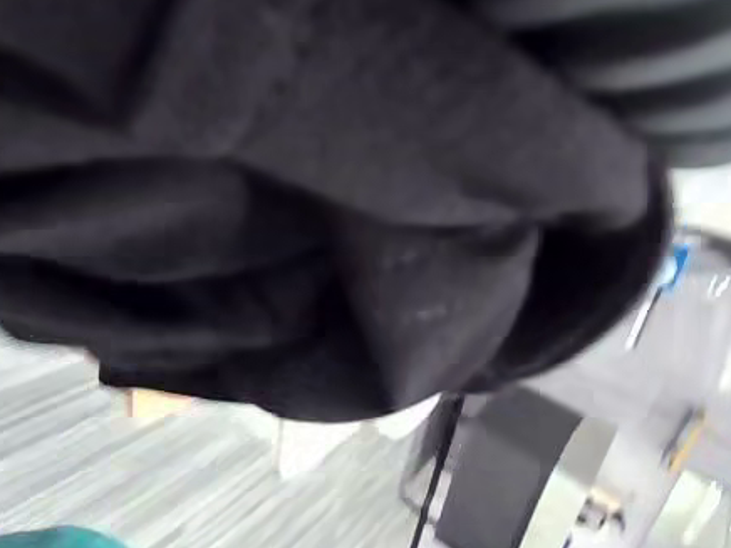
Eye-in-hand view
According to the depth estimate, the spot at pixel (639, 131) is 66 millimetres from the camera.
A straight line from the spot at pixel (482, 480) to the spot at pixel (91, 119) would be 2175 millimetres long.
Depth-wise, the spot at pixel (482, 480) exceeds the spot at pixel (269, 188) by 1957 millimetres.
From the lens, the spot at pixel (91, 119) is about 49 millimetres away.
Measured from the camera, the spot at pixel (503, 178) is 59 millimetres away.
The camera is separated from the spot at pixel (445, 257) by 66 millimetres.
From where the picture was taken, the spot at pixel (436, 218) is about 62 millimetres away.
